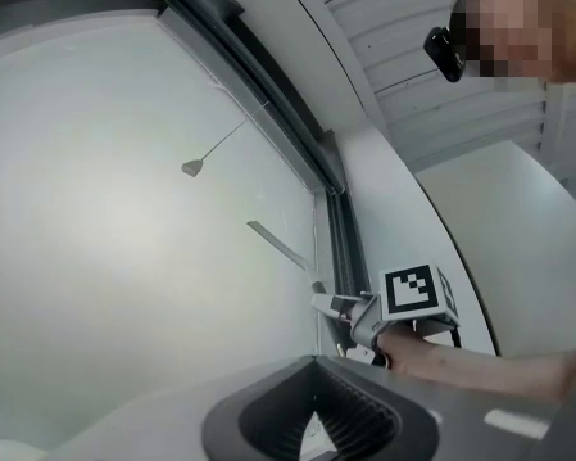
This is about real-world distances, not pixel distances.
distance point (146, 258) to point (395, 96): 68.7 inches
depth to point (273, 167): 21.3 inches
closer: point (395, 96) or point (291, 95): point (291, 95)
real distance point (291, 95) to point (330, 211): 33.0 inches
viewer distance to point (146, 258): 7.3 inches
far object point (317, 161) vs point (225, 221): point (317, 161)
